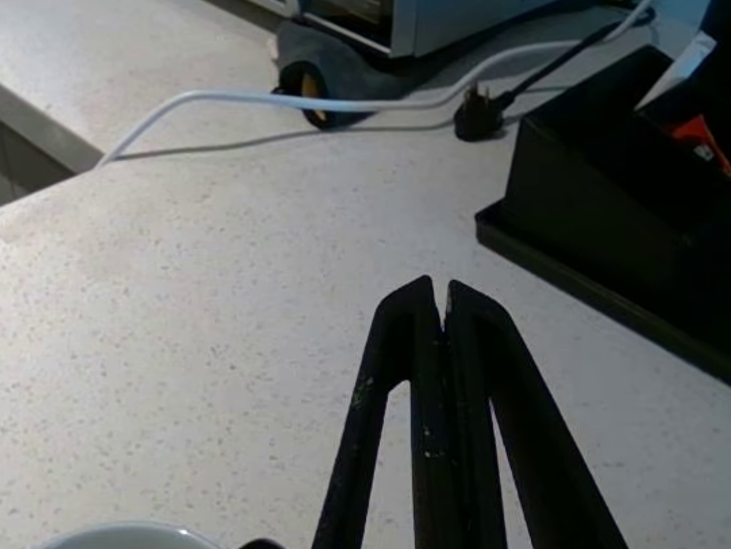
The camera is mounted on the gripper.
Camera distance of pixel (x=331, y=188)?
Pixel (x=331, y=188) sits about 0.620 m away.
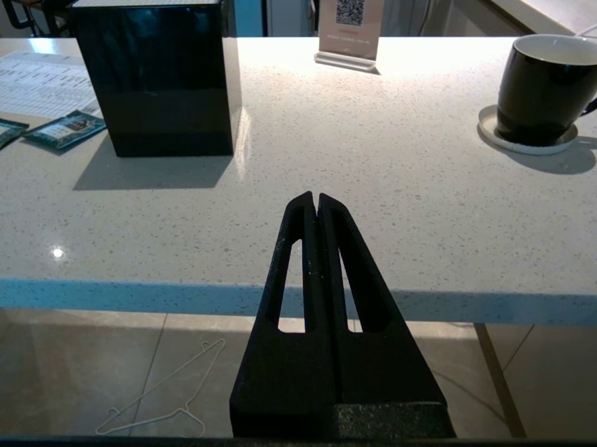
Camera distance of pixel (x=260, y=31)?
Pixel (x=260, y=31) sits about 2.061 m away.
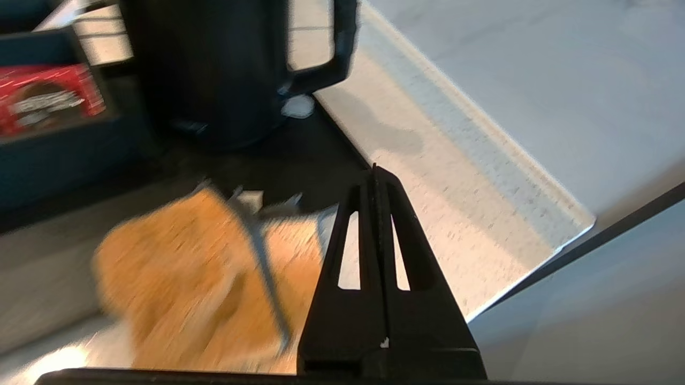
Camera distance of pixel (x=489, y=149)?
Pixel (x=489, y=149) sits about 0.374 m away.
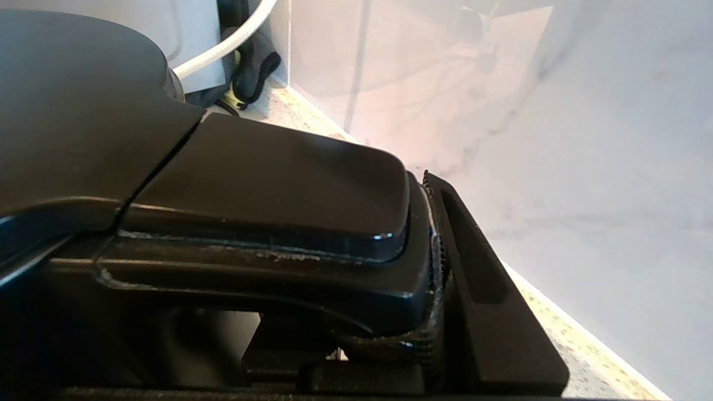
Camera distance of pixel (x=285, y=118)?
Pixel (x=285, y=118) sits about 0.385 m away.
